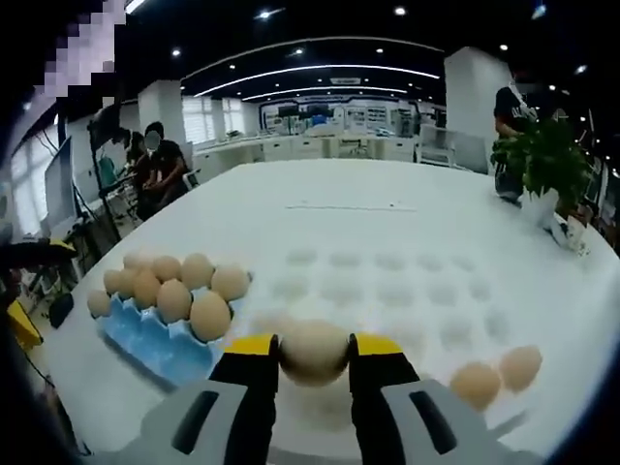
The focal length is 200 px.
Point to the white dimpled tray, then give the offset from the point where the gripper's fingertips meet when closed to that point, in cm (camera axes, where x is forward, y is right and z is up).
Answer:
(387, 291), offset (6.1, 6.2, 0.5)

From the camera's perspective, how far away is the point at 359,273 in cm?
21.4

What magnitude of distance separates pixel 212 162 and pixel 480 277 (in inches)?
128.81

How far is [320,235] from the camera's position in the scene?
333 mm

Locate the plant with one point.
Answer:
(547,160)

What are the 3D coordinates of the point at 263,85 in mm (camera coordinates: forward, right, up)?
(4994, -1573, 4902)

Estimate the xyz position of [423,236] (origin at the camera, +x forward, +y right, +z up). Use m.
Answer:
(0.312, 0.187, 0.005)

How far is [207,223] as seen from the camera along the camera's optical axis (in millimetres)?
413

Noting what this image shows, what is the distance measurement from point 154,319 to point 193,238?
23.9 cm

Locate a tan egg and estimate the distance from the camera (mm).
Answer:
(313, 356), 88 mm

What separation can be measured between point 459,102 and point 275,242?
383.1 cm

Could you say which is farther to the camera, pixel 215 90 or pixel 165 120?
pixel 215 90

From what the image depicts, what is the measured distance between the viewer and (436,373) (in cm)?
10.3

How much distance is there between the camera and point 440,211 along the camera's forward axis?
395 millimetres

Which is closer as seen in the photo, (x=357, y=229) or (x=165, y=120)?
(x=357, y=229)

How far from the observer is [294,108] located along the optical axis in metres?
4.876

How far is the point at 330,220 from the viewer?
379mm

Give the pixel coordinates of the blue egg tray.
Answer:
[145, 334]

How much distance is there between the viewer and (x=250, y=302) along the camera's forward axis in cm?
18.0

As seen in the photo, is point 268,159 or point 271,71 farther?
point 271,71

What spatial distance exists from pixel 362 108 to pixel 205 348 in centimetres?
682.7
